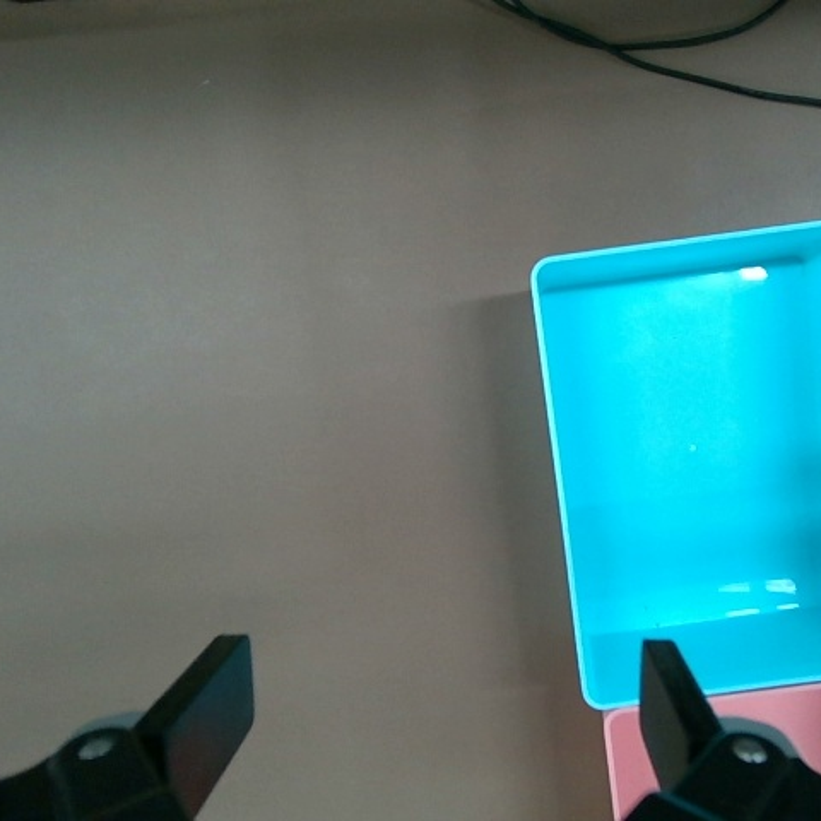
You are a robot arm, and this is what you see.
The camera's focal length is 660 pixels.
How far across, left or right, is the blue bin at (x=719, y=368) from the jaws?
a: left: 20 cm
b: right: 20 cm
b
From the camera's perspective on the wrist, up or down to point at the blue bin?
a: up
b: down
a
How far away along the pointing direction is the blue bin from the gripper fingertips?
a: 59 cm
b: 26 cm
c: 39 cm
c
